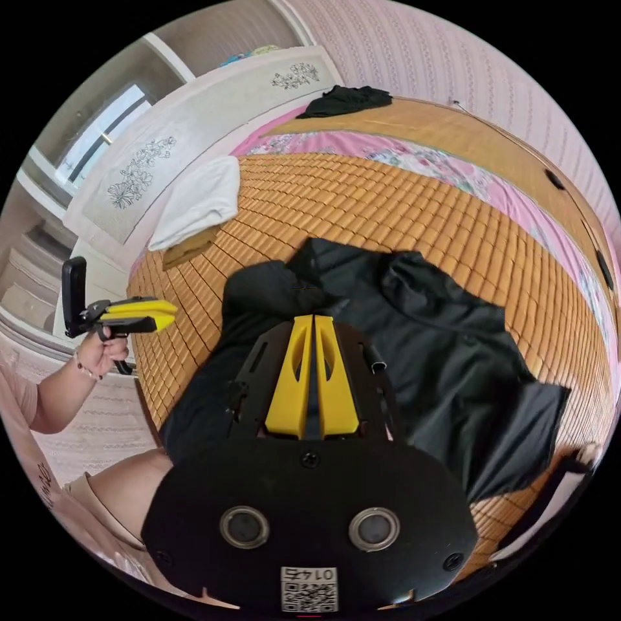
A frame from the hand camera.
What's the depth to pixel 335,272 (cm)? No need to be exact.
25

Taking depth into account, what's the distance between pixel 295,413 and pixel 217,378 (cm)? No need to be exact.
25

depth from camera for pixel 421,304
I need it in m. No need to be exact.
0.20

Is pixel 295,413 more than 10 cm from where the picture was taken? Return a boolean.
False

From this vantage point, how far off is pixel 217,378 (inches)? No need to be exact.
10

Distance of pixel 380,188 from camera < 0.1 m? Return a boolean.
False

